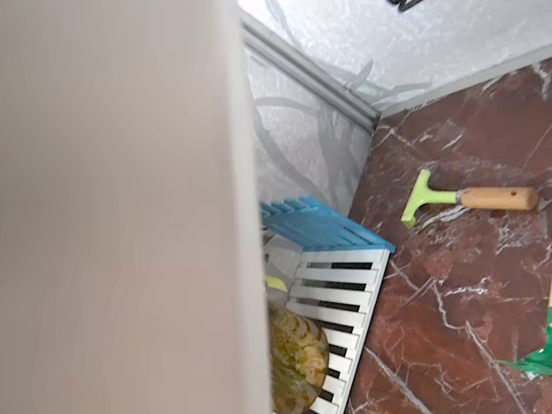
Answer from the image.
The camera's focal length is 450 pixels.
> Estimate the distance between the camera and the spot at pixel column 439, row 396.
A) 51 centimetres B) 27 centimetres
A
> What's the depth to the spot at pixel column 453, row 374?
A) 72 centimetres B) 51 centimetres
B
> Distance of the spot at pixel column 439, row 49 from the lens?
A) 45 centimetres B) 71 centimetres
B
> The spot at pixel column 516, row 254: more than 100 centimetres from the lens or not?
A) Yes B) No
B
